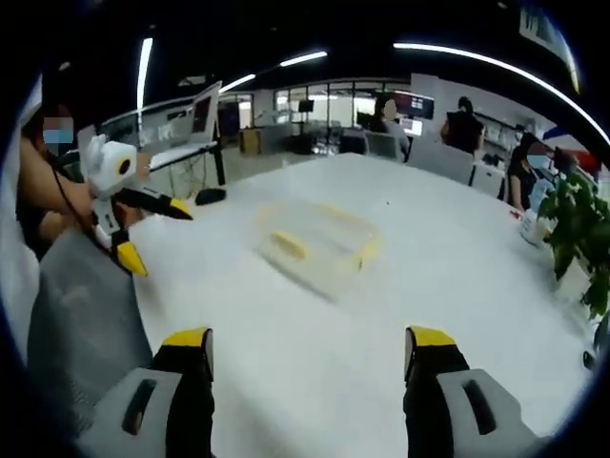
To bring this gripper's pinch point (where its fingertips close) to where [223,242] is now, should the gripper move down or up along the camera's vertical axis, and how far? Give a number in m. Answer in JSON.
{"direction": "up", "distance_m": 0.040}

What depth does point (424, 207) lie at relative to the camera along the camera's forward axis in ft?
1.660

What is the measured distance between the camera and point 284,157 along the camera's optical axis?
4.443m

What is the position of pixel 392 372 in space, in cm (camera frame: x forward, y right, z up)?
(16.6, 9.0, -14.8)

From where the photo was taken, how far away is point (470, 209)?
51.8cm

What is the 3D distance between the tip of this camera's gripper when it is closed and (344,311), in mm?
127

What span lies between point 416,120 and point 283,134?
3430mm

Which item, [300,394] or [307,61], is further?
[307,61]

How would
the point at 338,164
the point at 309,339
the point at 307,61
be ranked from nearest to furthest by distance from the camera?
the point at 309,339 → the point at 338,164 → the point at 307,61

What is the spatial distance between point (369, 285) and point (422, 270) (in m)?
0.107

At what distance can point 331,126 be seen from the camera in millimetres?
4952

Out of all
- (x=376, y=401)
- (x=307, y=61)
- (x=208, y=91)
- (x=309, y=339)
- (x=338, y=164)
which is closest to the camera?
(x=376, y=401)

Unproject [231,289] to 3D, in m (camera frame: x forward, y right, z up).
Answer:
(0.271, -0.112, -0.079)

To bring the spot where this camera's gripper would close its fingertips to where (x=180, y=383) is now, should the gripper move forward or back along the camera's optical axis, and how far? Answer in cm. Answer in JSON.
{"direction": "back", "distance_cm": 7.9}

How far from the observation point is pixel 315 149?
4.876m

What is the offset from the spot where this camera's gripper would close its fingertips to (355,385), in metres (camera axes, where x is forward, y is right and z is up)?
(0.031, 0.036, -0.098)

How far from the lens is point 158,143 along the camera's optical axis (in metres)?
3.972

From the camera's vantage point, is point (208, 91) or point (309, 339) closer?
point (309, 339)

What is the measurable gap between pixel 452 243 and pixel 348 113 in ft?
18.881

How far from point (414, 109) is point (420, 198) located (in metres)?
2.888

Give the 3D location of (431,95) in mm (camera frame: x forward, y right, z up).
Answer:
(3568, 3193, 3613)

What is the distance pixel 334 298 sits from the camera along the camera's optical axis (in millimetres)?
261

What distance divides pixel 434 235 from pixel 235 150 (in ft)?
19.492

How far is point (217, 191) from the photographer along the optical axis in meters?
0.550

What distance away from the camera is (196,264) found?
31.2 centimetres

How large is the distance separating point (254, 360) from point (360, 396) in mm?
119

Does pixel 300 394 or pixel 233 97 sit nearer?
pixel 300 394
